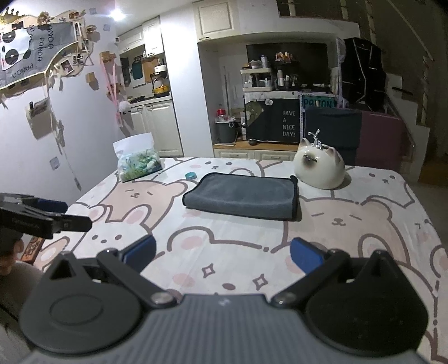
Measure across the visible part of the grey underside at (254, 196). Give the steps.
Actual span ≈ 28.7 cm
Edge pixels: (190, 191), (293, 200)
Span in pixels = √((293 − 190)² + (200 − 191)²) = 103 px
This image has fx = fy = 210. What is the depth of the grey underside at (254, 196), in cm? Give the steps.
Depth = focal length × actual span / span in pixels = 210 × 28.7 / 103 = 58.5 cm
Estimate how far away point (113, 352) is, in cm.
3.2
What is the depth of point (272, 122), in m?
2.161
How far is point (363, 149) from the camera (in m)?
1.621
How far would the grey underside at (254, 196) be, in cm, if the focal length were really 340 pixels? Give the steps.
Depth = focal length × actual span / span in pixels = 340 × 28.7 / 103 = 94.7 cm
